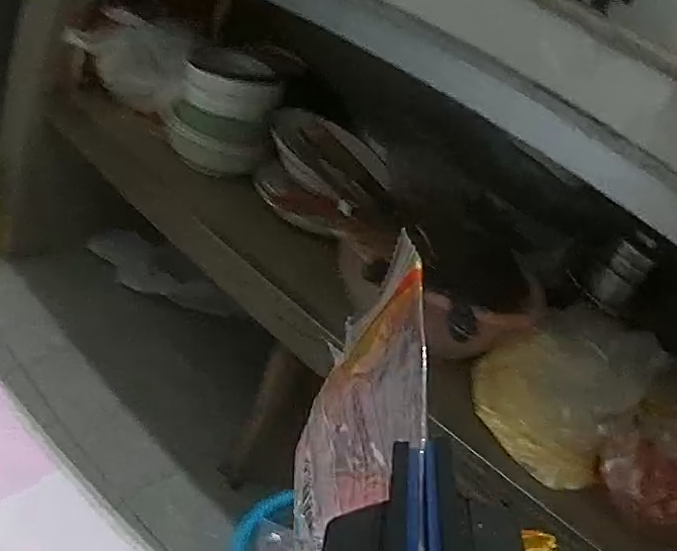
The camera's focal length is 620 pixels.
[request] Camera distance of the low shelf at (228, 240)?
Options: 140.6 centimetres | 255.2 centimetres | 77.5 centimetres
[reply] 77.5 centimetres
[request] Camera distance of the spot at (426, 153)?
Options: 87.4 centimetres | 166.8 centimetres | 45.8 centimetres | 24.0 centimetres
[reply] 87.4 centimetres
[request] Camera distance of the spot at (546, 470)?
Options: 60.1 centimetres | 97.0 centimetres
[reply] 60.1 centimetres
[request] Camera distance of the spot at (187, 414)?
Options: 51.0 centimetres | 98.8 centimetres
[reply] 98.8 centimetres
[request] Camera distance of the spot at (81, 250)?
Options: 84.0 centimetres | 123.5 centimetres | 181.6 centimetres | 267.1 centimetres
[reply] 123.5 centimetres
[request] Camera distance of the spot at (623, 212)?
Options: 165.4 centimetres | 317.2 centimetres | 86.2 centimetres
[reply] 86.2 centimetres
